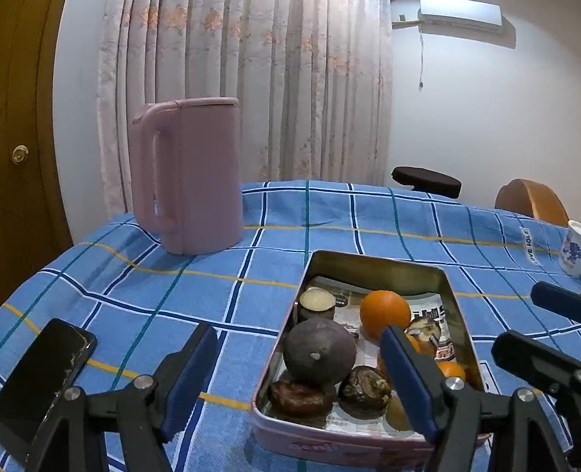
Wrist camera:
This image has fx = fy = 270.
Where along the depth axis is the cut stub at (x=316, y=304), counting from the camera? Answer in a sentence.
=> The depth of the cut stub at (x=316, y=304) is 22.8 cm.
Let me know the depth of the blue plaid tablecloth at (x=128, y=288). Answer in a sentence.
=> Relative to the camera, the blue plaid tablecloth at (x=128, y=288) sits at a depth of 27.4 cm.
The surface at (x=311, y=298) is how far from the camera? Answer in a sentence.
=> From the look of it, the surface at (x=311, y=298) is 23.5 cm from the camera.
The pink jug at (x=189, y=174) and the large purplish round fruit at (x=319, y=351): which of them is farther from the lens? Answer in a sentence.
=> Of the pink jug at (x=189, y=174) and the large purplish round fruit at (x=319, y=351), the more remote from the camera is the pink jug.
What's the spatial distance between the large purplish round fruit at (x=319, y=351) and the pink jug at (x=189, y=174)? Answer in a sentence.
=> distance from the large purplish round fruit at (x=319, y=351) to the pink jug at (x=189, y=174) is roughly 26.9 cm
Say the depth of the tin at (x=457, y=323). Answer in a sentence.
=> The distance from the camera to the tin at (x=457, y=323) comes out to 19.5 cm.
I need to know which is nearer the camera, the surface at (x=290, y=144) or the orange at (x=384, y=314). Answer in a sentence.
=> Depth-wise, of the surface at (x=290, y=144) and the orange at (x=384, y=314), the nearer is the orange at (x=384, y=314).
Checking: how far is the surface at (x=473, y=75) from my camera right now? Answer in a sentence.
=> The depth of the surface at (x=473, y=75) is 176.9 cm.
